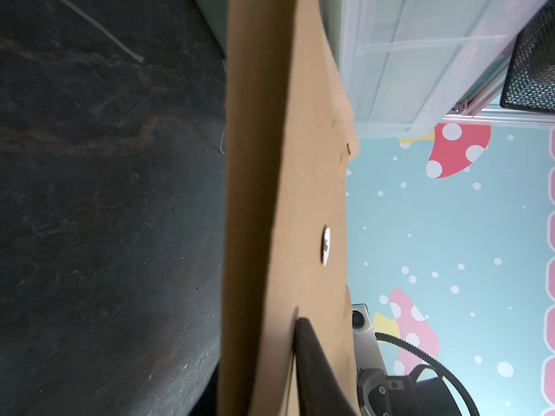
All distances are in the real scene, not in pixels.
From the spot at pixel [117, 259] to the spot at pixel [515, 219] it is eight hundred thirty-six millimetres.
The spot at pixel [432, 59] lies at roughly one hundred sixty-six millimetres from the camera.
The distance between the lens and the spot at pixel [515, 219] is six hundred three millimetres.
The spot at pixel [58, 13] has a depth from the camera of eighty-nine millimetres.
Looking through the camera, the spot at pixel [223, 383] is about sixty-four millimetres away.
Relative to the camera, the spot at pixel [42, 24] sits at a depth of eighty-five millimetres.
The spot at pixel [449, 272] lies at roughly six hundred eighteen millimetres from the camera.
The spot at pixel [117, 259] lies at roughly one hundred thirty-four millimetres from the camera.
